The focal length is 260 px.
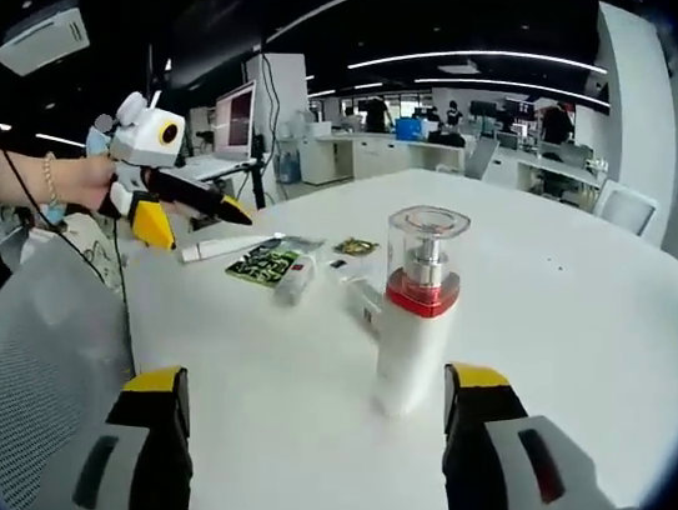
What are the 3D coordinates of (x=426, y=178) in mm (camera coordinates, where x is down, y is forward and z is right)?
(-303, 981, 352)

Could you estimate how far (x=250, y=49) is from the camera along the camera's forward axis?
1.560 ft

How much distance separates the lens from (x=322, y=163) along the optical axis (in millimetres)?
3764

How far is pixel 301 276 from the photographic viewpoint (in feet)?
1.152

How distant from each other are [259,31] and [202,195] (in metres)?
0.500

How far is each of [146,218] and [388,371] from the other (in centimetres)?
21.6

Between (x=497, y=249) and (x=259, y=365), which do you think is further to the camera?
(x=497, y=249)

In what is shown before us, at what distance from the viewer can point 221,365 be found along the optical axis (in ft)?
0.806

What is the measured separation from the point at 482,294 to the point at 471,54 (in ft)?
17.773

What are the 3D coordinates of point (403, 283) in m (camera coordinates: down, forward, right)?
(0.015, 0.142, 0.036)

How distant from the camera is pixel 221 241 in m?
0.477

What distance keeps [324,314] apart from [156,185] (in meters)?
0.255

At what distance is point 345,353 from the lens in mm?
263

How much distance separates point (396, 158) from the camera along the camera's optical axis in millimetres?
2648

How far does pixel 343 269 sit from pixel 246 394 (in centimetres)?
24.4

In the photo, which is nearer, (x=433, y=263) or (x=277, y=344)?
(x=433, y=263)

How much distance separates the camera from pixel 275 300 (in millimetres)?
348

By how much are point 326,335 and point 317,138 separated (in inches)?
144.46

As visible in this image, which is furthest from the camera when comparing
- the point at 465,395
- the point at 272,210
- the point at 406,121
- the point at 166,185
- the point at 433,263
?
the point at 406,121

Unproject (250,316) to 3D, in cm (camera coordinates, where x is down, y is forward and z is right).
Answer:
(8.0, 31.8, -11.3)

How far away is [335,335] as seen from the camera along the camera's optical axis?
0.940ft

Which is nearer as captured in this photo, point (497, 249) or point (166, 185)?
point (166, 185)

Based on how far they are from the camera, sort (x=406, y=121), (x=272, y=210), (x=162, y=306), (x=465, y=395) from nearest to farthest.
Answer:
(x=465, y=395) < (x=162, y=306) < (x=272, y=210) < (x=406, y=121)
